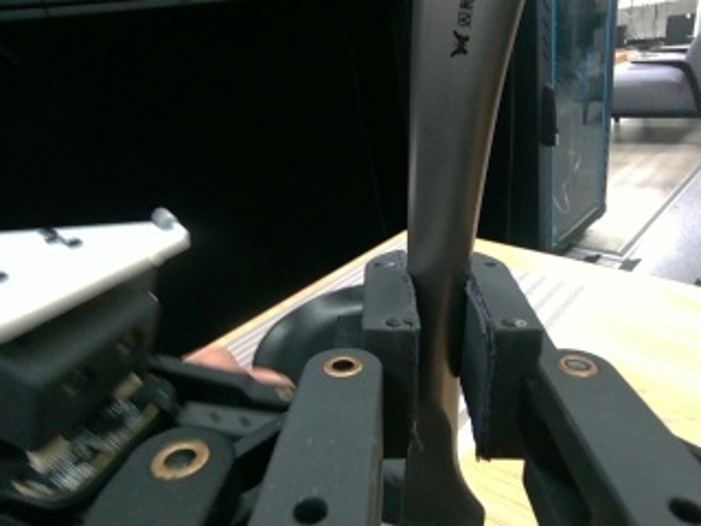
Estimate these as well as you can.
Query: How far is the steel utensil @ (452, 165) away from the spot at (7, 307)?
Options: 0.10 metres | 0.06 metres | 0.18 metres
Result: 0.10 metres
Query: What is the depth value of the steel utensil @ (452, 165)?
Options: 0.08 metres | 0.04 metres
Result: 0.08 metres
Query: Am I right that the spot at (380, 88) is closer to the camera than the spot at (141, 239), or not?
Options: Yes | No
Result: No
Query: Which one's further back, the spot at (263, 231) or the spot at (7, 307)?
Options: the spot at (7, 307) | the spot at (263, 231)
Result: the spot at (263, 231)
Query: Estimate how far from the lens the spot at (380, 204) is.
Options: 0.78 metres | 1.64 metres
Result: 1.64 metres
